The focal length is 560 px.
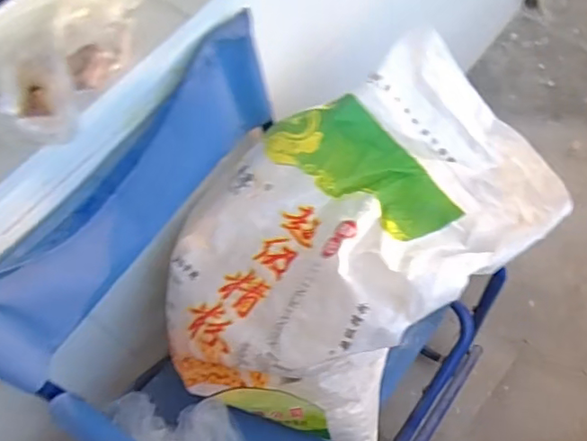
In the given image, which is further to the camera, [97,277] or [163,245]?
[163,245]

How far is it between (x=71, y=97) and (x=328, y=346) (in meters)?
0.39

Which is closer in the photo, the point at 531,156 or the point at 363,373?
the point at 531,156

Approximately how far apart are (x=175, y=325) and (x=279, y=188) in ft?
0.79

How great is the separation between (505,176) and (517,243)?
0.421 feet

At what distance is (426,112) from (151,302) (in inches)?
20.10

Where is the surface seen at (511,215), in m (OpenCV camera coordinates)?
(0.296, -0.008, 0.737)

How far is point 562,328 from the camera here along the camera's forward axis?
4.288 feet

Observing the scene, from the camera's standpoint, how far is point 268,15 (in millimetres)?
912

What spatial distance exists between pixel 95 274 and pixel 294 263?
250 millimetres

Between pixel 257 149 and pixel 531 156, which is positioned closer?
pixel 531 156

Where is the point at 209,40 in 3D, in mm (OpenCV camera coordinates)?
(-93, -211, 753)

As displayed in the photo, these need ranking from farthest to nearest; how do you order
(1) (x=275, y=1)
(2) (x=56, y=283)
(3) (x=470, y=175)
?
(1) (x=275, y=1) → (3) (x=470, y=175) → (2) (x=56, y=283)

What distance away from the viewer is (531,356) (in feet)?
4.19

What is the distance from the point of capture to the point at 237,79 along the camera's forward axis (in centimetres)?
81.7

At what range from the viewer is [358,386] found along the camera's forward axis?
83.2 centimetres

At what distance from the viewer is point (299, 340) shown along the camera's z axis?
2.301 feet

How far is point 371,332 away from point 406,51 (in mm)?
378

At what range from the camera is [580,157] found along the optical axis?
153.7 cm

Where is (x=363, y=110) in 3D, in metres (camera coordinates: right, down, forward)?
(0.097, -0.141, 0.766)

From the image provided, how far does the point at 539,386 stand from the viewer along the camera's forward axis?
1238 millimetres

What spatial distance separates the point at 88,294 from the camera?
2.534ft

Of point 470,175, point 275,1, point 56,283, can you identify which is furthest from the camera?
point 275,1
